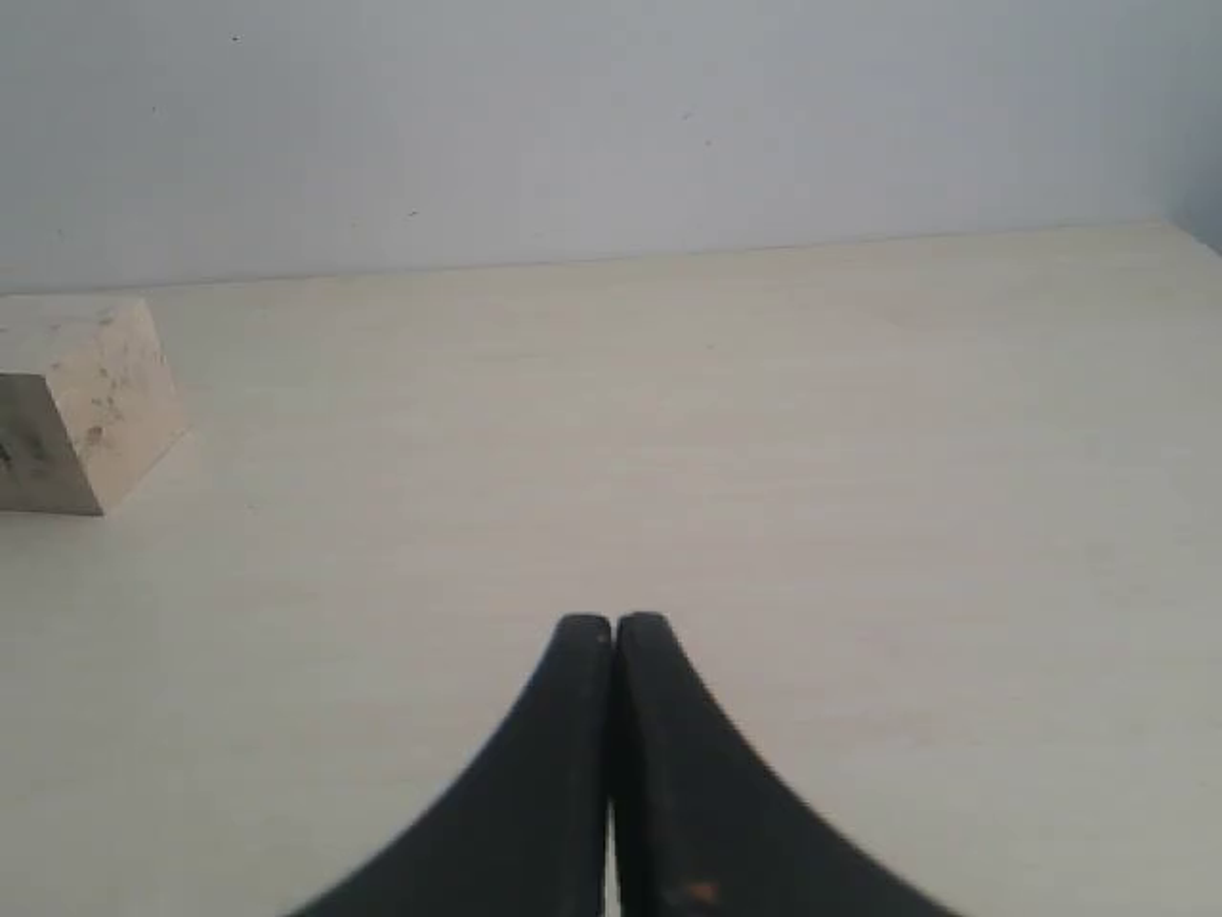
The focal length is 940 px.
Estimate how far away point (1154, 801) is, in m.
0.304
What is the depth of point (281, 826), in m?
0.310
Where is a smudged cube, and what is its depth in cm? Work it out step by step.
Position in the image: (83, 405)
Edge pixels: (91, 297), (91, 514)
Size in pixels = 514 - 297 = 217 px
Physical size: about 10.6 cm
Distance = focal length * physical size / size in pixels = 940 * 10.6 / 217 = 45.9 cm
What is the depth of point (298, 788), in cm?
32.1
